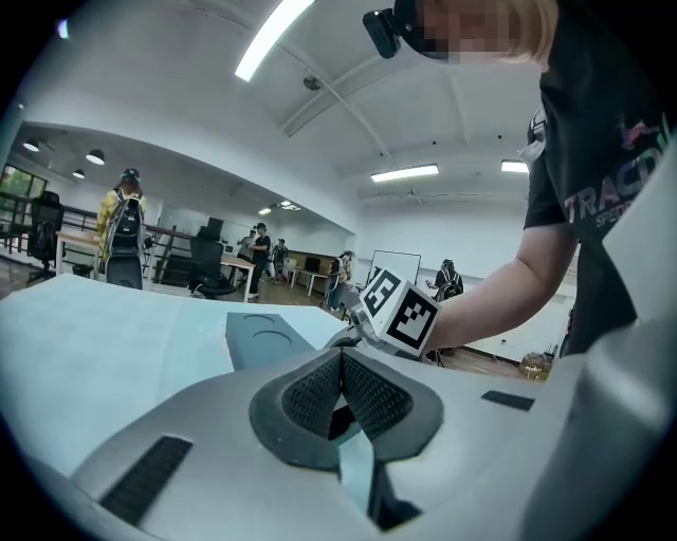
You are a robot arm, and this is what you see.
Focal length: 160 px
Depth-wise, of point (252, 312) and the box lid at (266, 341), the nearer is the box lid at (266, 341).
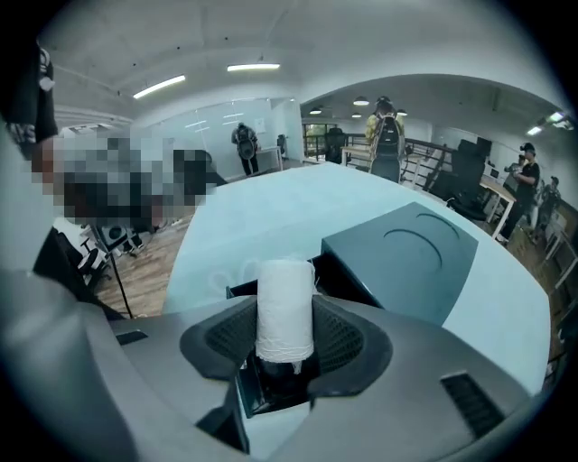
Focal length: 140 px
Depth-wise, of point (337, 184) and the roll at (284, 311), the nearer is the roll at (284, 311).
